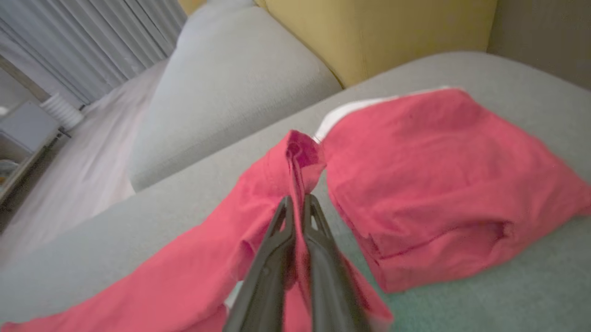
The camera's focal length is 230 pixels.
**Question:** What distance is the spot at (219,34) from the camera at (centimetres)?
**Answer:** The depth is 91.9 centimetres.

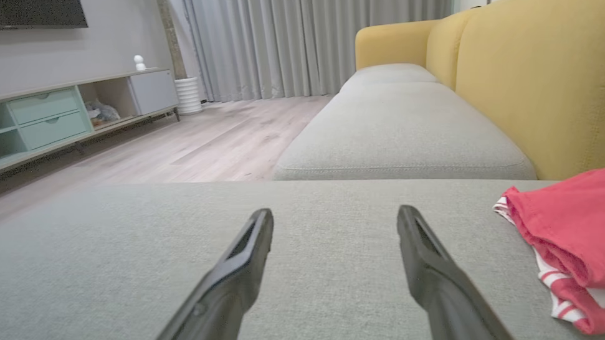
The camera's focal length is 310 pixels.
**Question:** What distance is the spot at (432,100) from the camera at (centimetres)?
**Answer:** The depth is 101.5 centimetres.

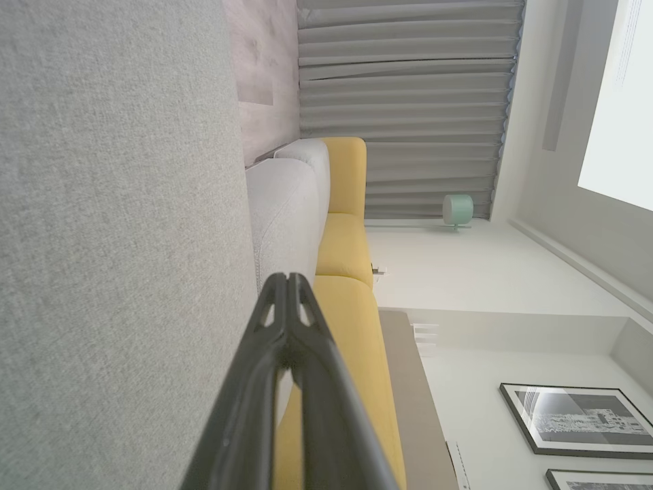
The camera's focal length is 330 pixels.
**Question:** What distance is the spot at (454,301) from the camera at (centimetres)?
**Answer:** The depth is 217.4 centimetres.

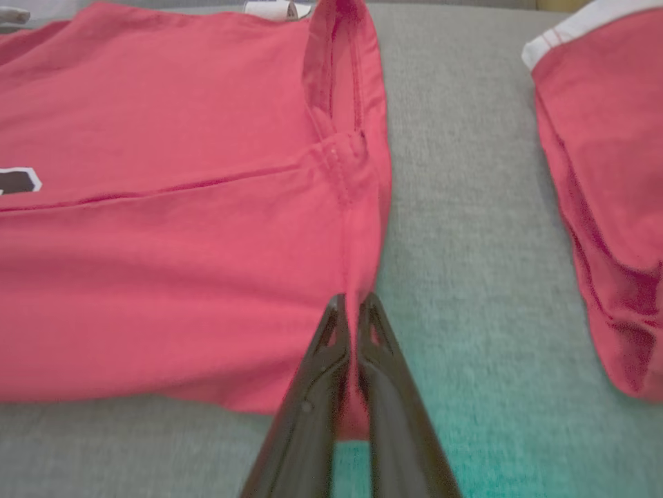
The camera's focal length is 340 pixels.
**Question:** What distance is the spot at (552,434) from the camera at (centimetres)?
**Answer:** The depth is 9.4 centimetres.

